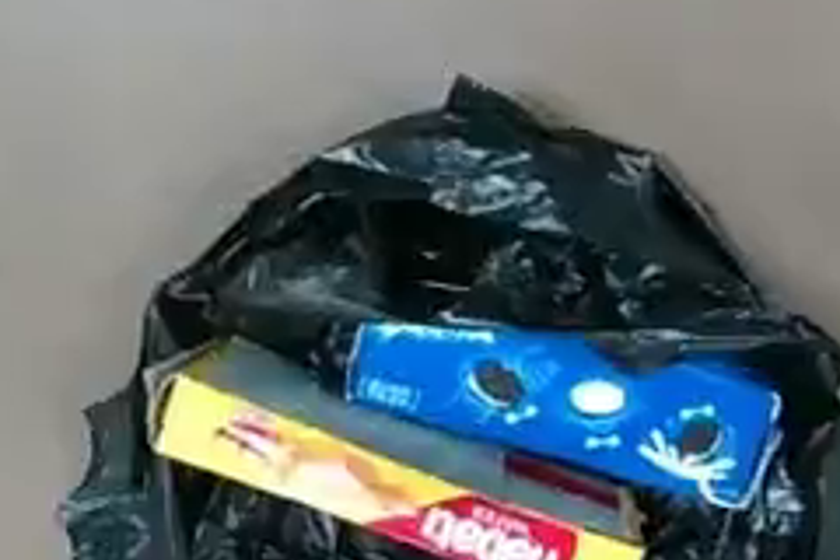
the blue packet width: 2 inches
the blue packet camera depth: 22 inches
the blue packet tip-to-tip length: 7 inches
